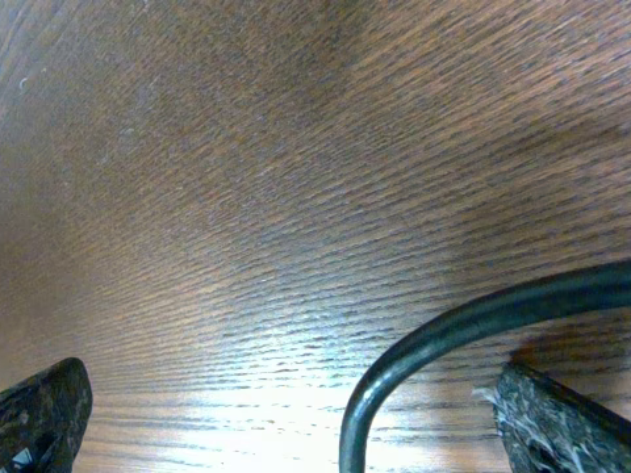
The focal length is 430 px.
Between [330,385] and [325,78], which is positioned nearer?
[325,78]

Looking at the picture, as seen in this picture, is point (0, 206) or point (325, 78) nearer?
point (325, 78)

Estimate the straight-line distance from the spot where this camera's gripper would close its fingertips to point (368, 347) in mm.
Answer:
21

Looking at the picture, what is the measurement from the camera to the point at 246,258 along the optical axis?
4.61 inches

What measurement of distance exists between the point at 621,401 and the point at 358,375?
0.055m

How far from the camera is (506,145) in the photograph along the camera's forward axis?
76 millimetres

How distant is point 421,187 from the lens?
0.283 ft

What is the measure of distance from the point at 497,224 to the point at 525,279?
0.039ft

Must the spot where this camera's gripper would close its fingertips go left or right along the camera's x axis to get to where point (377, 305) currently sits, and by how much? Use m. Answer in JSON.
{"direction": "right", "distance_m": 0.018}

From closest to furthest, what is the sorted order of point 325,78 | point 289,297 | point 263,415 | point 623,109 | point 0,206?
1. point 623,109
2. point 325,78
3. point 289,297
4. point 263,415
5. point 0,206

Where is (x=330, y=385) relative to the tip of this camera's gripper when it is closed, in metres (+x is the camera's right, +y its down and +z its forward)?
(0.008, 0.006, 0.022)

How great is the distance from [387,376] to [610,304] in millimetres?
49

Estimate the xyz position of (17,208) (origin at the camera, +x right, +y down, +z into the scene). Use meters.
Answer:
(-0.127, -0.012, 0.176)

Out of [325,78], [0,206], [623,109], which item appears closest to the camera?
[623,109]

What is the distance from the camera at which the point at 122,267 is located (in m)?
0.149

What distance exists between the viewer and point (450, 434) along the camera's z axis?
0.335ft

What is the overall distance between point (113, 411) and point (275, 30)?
0.592 ft

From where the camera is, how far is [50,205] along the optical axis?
161 mm

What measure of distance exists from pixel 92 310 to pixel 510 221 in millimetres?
160

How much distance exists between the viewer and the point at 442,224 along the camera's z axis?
8.6 centimetres

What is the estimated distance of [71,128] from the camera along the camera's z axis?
0.453 ft

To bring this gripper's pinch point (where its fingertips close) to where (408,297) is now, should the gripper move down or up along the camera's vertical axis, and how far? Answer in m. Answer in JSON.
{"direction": "up", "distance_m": 0.021}

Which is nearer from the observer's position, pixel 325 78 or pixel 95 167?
pixel 325 78

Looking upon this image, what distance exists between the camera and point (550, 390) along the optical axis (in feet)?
0.260

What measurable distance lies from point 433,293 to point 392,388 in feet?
0.092

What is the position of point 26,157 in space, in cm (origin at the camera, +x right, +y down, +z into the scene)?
(-11.1, -3.1, 15.9)

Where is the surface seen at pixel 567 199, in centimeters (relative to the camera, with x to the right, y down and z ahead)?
(4.3, -0.6, 7.4)
